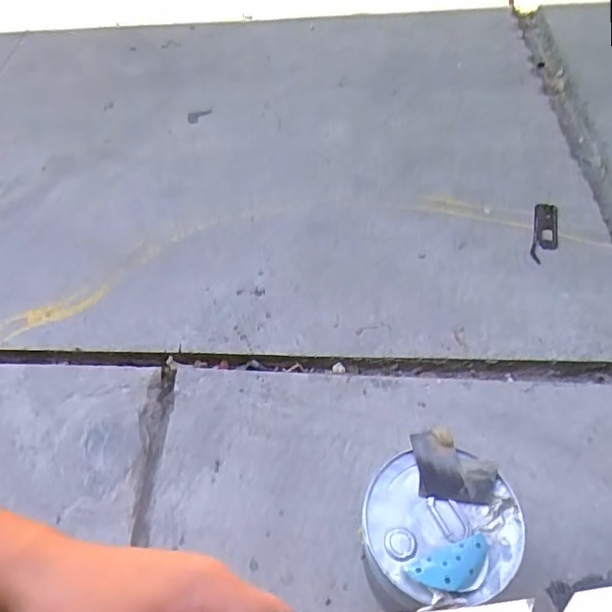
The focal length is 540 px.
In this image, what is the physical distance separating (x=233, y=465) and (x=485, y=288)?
0.87 meters

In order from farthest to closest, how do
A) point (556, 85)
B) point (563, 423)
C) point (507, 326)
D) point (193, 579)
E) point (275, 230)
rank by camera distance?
point (556, 85), point (275, 230), point (507, 326), point (563, 423), point (193, 579)

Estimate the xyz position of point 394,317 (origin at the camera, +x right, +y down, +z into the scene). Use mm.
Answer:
(254, 32, 1560)

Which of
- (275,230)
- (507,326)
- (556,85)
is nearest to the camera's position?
(507,326)

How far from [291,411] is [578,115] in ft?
5.46

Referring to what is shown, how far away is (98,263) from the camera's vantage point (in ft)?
5.66

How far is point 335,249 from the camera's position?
1.70 m

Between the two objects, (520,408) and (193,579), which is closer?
(193,579)

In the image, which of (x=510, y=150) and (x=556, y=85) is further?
(x=556, y=85)

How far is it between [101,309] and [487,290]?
114.1 centimetres

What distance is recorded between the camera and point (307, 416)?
4.632ft

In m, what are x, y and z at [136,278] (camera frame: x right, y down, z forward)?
(-0.517, -0.083, 1.664)

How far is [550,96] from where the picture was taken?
2.12m

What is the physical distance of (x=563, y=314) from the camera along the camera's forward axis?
4.984 ft

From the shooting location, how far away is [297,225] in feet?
5.99

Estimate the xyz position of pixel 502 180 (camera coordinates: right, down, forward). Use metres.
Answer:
(0.666, -0.426, 1.843)

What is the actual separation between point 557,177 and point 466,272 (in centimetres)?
51.9

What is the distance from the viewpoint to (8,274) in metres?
1.67

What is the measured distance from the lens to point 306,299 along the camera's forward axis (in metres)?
1.58

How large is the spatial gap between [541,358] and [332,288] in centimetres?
60.3

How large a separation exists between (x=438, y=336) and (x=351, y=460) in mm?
426

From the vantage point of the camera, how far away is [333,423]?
139.5 cm

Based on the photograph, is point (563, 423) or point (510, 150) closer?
point (563, 423)
